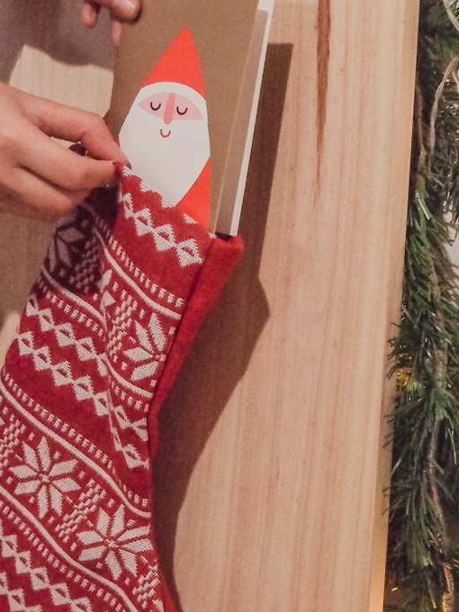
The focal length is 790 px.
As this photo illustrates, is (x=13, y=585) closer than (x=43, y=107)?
No

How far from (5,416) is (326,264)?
0.31 m

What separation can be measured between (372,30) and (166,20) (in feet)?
0.56

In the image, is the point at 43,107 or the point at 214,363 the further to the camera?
the point at 214,363

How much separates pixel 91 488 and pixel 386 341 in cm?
27

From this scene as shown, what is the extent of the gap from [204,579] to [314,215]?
34 centimetres

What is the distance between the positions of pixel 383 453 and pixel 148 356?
0.69ft

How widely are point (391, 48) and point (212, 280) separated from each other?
24 cm

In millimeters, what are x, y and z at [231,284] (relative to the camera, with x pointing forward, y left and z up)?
(696, -2, 20)

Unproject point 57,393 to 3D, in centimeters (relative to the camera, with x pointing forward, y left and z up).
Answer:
(67, 15, -7)

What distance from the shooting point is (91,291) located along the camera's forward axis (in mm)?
660

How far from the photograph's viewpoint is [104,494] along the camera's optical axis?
2.17 ft

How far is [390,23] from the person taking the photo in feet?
2.07

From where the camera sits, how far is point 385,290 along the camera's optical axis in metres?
0.65

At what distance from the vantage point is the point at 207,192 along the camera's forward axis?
0.60 meters

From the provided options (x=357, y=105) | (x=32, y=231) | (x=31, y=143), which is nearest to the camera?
(x=31, y=143)

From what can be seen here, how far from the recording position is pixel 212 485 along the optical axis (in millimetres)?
716

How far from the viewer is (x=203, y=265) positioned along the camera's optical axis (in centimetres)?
59

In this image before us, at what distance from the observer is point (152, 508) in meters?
0.70

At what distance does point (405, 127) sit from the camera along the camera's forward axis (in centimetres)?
64

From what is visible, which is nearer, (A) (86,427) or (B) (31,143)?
(B) (31,143)

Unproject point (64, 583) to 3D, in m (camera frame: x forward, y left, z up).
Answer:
(0.66, 0.14, -0.23)

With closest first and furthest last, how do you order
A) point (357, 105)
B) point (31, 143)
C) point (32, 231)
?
1. point (31, 143)
2. point (357, 105)
3. point (32, 231)
